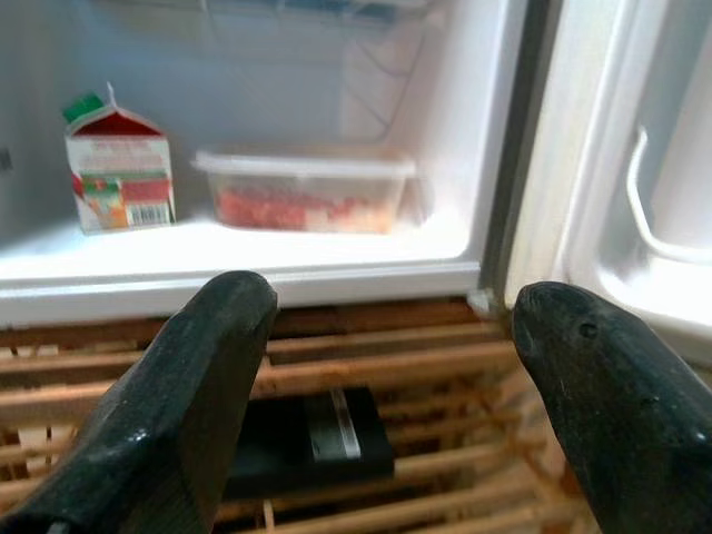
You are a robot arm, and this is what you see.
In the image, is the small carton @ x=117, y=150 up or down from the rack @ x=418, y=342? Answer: Up.
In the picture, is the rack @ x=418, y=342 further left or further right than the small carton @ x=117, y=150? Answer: Right.
